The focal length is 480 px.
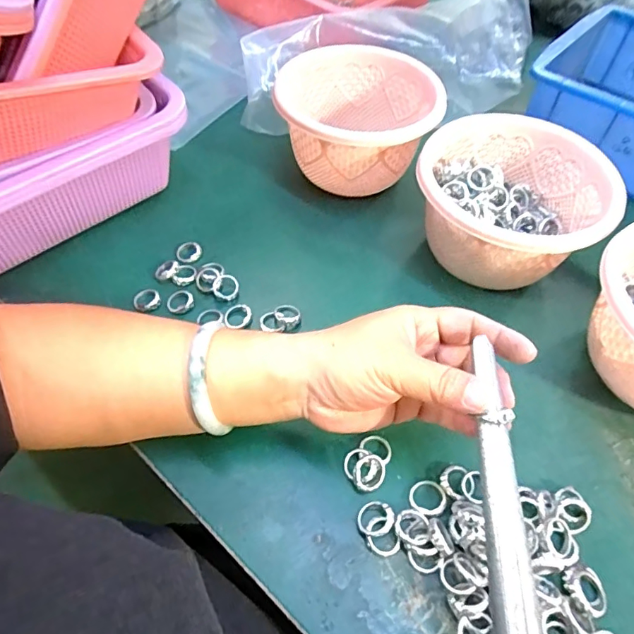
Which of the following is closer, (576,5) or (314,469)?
(314,469)

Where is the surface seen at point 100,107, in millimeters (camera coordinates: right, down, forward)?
(-160, -155, 354)

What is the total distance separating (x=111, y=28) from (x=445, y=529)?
41.5 cm

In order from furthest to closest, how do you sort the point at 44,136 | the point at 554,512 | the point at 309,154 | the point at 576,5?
the point at 576,5, the point at 309,154, the point at 44,136, the point at 554,512

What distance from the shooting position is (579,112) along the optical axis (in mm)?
463

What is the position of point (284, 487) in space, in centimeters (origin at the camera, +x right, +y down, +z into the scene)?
(-2.1, 11.0, 31.0)

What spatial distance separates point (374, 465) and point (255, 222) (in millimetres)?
253

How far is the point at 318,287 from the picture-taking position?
402 mm

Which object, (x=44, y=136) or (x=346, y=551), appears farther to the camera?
(x=44, y=136)

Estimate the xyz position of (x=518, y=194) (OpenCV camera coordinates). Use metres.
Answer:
(0.169, -0.103, 0.402)

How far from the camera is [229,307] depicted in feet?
1.257

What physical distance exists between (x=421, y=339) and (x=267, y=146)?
32.6 centimetres

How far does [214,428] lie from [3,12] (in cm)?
25.1

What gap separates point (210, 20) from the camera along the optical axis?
699mm

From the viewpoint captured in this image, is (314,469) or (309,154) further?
(309,154)

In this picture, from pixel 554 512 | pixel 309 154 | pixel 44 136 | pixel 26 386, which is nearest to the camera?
pixel 26 386

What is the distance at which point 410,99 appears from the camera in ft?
1.548

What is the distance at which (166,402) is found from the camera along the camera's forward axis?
0.275 m

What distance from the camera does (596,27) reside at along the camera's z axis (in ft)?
1.835

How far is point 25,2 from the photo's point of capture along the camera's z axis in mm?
262

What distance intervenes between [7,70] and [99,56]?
2.96 inches

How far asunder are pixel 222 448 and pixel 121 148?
0.237 meters

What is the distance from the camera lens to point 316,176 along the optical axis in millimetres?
452
